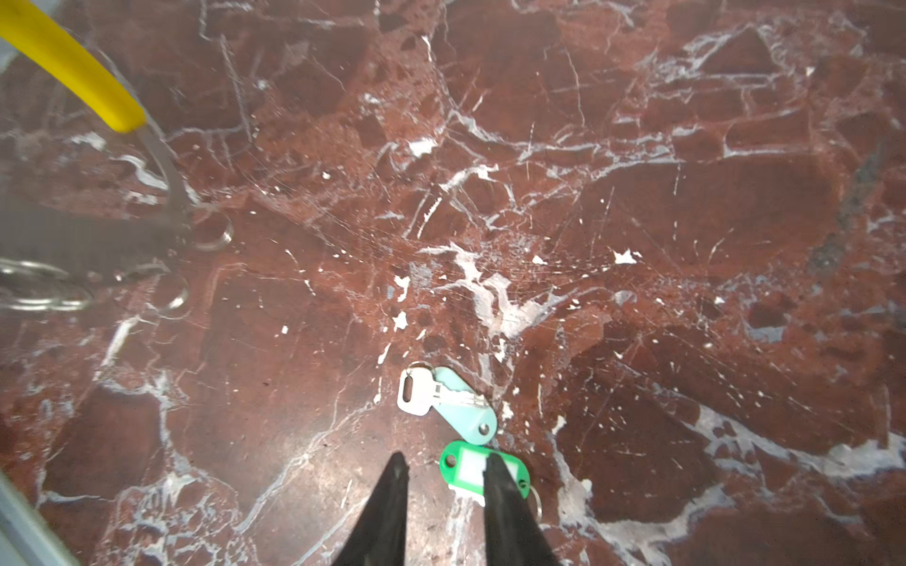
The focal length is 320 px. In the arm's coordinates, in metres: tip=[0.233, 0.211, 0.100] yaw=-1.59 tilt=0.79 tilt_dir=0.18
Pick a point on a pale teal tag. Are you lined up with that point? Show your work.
Pale teal tag: pixel (463, 409)
Spot straight below the gripper: (469, 431)
Offset right in the picture ≈ -0.004 m
Offset up in the picture ≈ 0.011 m
Picture right, in the arm's axes = (cos(yaw), sin(yaw)) = (cos(-1.59), sin(-1.59)) = (-0.019, -1.000)
Picture up, in the arm's axes = (-sin(yaw), cos(yaw)) = (1.000, -0.019)
Move = offset right × picture right + offset up × picture up = -0.004 × (-0.019, -1.000) + 0.011 × (1.000, -0.019) = (0.011, 0.004) m
New position = tip + move = (0.233, 0.211) + (0.011, 0.004) = (0.244, 0.215) m
Distance to move = √(0.011² + 0.004²) = 0.012 m
Lined up (within 0.02 m)? 0.012 < 0.02, so yes
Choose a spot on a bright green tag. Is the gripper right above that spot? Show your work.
Bright green tag: pixel (466, 462)
Spot straight below the gripper: (469, 431)
Offset right in the picture ≈ -0.003 m
Offset up in the picture ≈ -0.015 m
Picture right, in the arm's axes = (cos(yaw), sin(yaw)) = (cos(-1.59), sin(-1.59)) = (-0.019, -1.000)
Picture up, in the arm's axes = (-sin(yaw), cos(yaw)) = (1.000, -0.019)
Move = offset right × picture right + offset up × picture up = -0.003 × (-0.019, -1.000) + (-0.015) × (1.000, -0.019) = (-0.015, 0.003) m
New position = tip + move = (0.233, 0.211) + (-0.015, 0.003) = (0.218, 0.214) m
Distance to move = √((-0.015)² + 0.003²) = 0.015 m
Lined up (within 0.02 m)? 0.015 < 0.02, so yes
